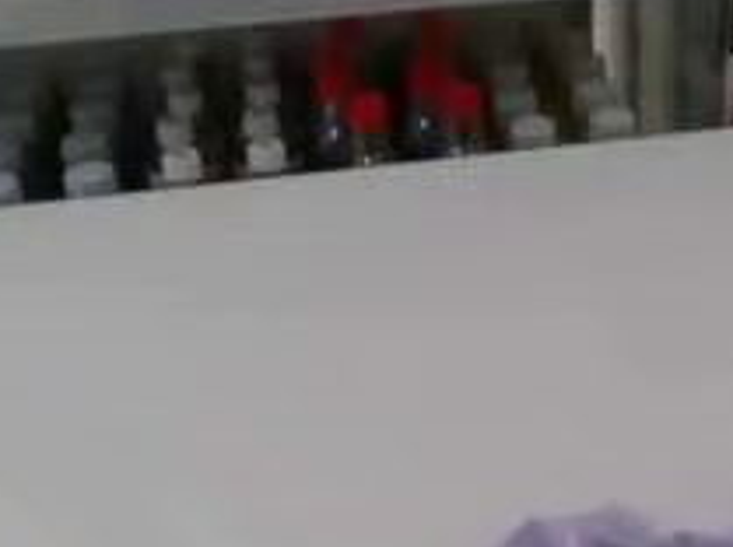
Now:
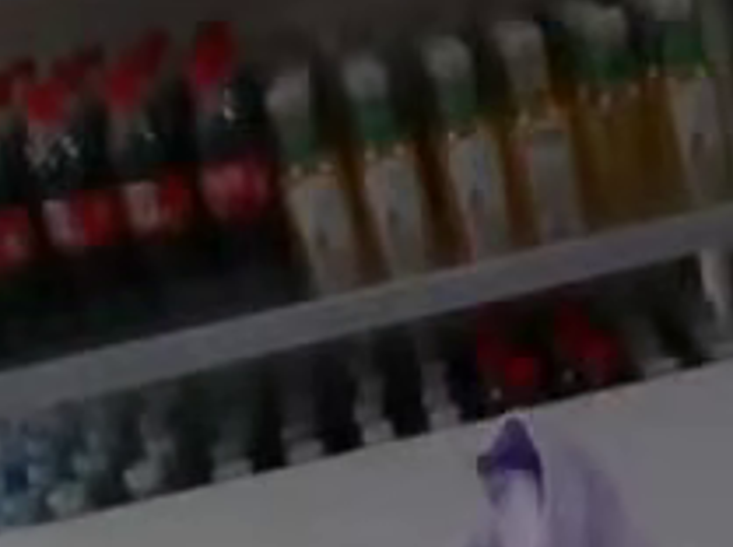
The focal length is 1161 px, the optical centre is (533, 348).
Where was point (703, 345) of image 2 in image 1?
[585, 109]
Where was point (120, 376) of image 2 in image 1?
out of view
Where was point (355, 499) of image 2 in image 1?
[61, 295]
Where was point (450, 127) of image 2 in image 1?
out of view
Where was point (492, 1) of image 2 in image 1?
out of view
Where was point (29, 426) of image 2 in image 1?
out of view
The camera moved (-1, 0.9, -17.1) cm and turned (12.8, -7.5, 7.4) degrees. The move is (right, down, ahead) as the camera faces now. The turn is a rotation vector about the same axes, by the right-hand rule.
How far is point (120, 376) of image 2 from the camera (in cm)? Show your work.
In image 1: out of view, so can't triangulate
Depth ≈ 106.2 cm
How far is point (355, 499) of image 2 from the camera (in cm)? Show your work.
In image 1: (61, 295)
Lens distortion: small
Without the rotation = (61, 295) rotated by (-12.8, 7.5, -7.4) degrees = (236, 604)
Disparity in x = 236 - 355 = -119 px
Pixels from centre = 236 - 533 = -297 px
Depth = (focal length * move right - pixels from centre * move ahead) / disparity = (1161 * (-1) - (-297) * (-17.1)) / (-119) = (-1161 - 5078.7) / (-119) = -6239.7 / (-119) = 52.4 cm
